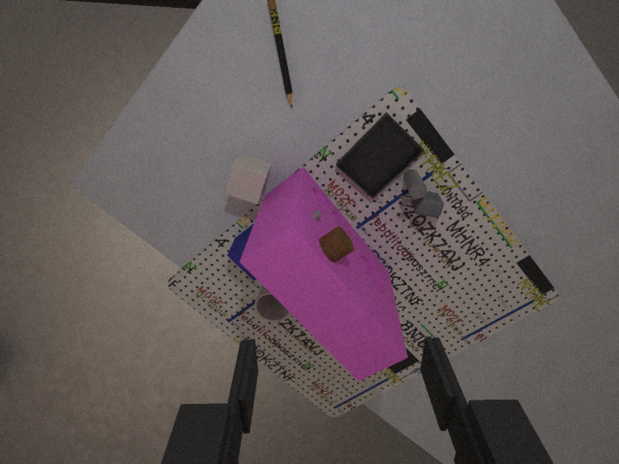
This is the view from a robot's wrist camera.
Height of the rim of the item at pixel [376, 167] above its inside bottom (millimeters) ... 9
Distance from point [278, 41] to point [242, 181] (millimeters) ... 163
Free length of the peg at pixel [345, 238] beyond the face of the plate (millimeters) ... 23
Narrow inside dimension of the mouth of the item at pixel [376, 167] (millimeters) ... 60
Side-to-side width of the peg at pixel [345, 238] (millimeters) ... 30
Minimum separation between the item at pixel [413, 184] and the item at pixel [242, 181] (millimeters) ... 171
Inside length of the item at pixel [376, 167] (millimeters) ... 81
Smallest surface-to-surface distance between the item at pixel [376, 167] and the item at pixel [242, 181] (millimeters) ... 83
